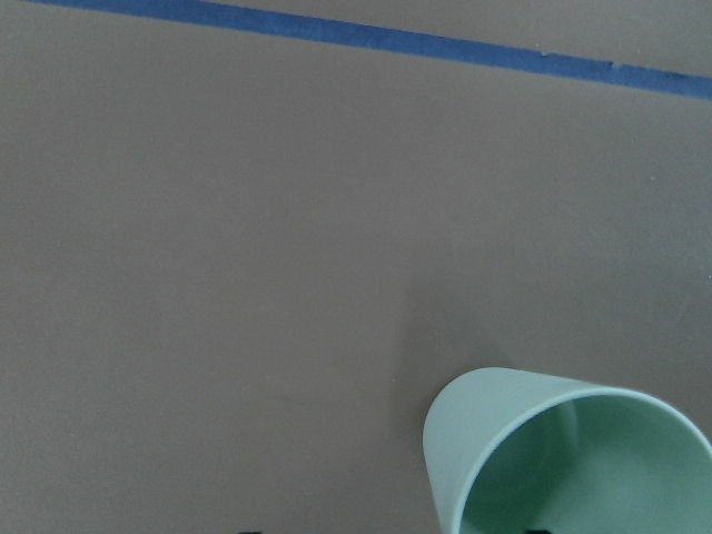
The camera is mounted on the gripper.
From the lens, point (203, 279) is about 207 millimeters away.
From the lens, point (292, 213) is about 210 millimeters away.
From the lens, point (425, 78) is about 215 millimeters away.
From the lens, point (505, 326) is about 217 millimeters away.
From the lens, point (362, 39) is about 213 millimeters away.
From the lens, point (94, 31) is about 204 millimeters away.
